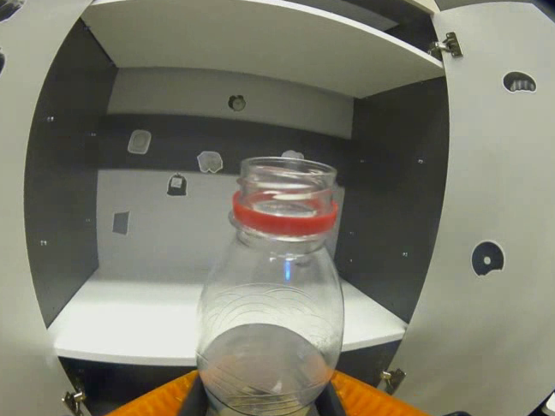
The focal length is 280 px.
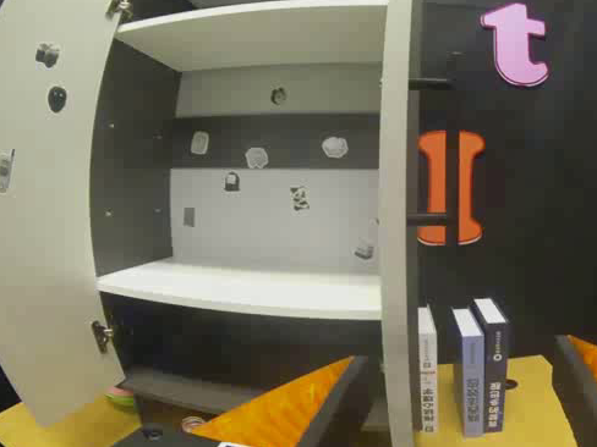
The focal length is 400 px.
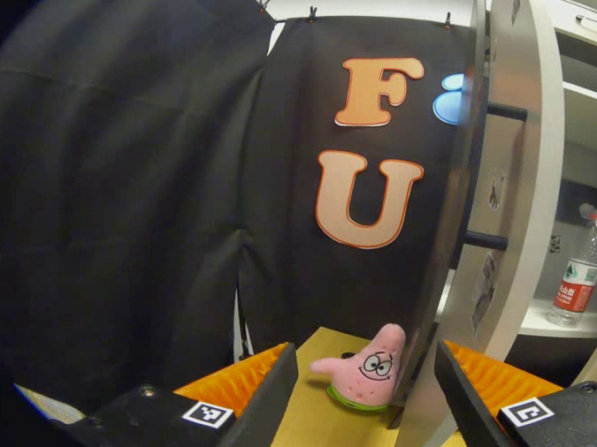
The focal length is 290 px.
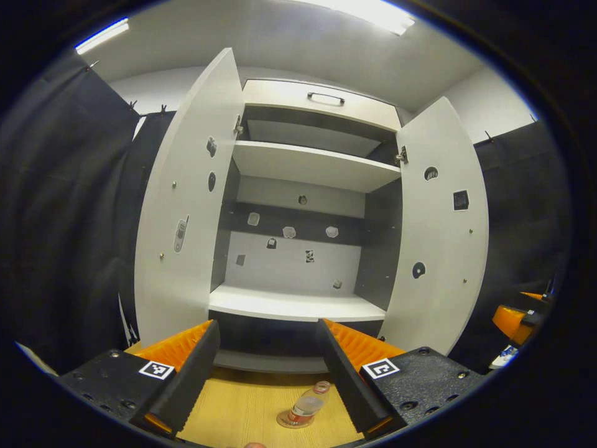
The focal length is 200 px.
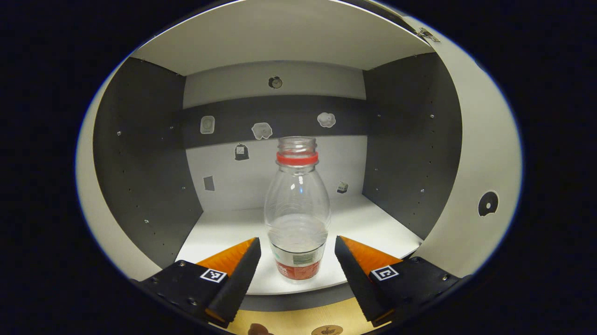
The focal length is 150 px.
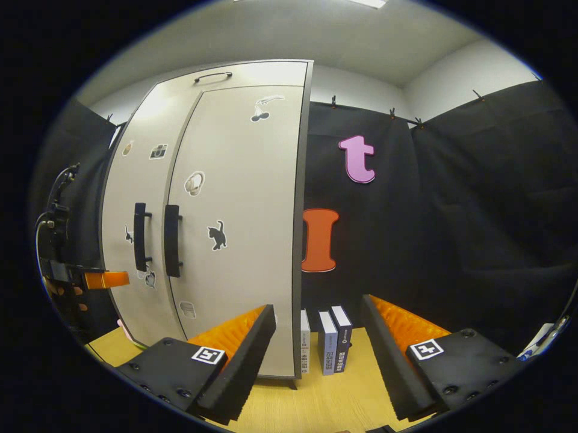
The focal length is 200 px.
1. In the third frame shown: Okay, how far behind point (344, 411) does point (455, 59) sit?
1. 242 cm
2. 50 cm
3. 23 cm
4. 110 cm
3
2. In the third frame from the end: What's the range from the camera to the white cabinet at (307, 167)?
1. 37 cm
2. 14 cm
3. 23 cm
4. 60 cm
4
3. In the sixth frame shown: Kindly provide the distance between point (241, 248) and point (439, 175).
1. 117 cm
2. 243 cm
1
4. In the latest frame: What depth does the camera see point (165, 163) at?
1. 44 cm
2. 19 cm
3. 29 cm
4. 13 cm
1
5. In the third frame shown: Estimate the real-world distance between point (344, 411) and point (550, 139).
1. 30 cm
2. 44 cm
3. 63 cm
3
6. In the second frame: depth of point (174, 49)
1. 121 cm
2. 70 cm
2
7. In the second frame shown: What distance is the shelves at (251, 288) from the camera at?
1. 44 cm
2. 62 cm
2
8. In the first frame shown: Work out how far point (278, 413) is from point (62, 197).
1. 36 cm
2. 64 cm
1
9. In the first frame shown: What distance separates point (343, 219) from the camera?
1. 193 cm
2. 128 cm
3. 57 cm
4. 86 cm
3
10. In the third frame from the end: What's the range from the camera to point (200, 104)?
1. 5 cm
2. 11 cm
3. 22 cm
3
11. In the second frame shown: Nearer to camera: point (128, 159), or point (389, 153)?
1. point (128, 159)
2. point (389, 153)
2
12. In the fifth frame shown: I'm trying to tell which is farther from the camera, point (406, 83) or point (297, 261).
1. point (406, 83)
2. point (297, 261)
1
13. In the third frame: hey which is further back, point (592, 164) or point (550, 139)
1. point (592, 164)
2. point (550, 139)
1
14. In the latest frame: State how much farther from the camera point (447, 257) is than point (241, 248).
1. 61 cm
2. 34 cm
2
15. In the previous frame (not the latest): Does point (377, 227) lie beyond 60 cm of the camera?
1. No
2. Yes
1
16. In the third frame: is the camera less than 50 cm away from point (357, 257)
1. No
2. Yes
1
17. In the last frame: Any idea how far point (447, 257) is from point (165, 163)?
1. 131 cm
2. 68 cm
1
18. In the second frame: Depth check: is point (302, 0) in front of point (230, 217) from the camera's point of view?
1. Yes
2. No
1
